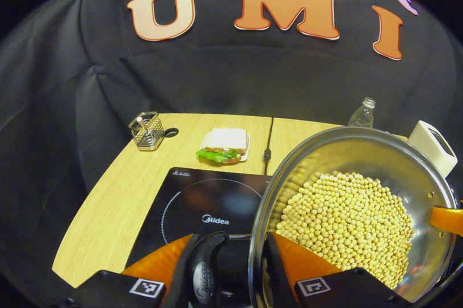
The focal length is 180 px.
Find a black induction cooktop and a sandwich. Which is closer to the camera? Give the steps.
Black induction cooktop: pixel (206, 201), depth: about 29.2 cm
Sandwich: pixel (224, 149), depth: about 41.1 cm
Depths: 29.2 < 41.1
Answer: black induction cooktop
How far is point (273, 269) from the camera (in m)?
0.084
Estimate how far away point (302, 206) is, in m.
0.180
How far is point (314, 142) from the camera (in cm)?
16.5
